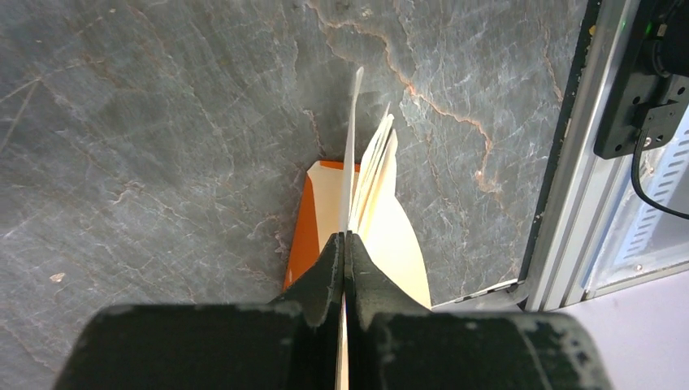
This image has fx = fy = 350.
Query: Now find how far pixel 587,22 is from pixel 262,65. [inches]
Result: 8.4
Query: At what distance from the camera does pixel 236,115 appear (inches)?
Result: 8.1
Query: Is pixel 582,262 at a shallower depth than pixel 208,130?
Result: No
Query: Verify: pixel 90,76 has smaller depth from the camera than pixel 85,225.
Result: Yes
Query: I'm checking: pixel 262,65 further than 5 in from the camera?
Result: Yes
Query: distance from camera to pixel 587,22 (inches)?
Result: 9.1
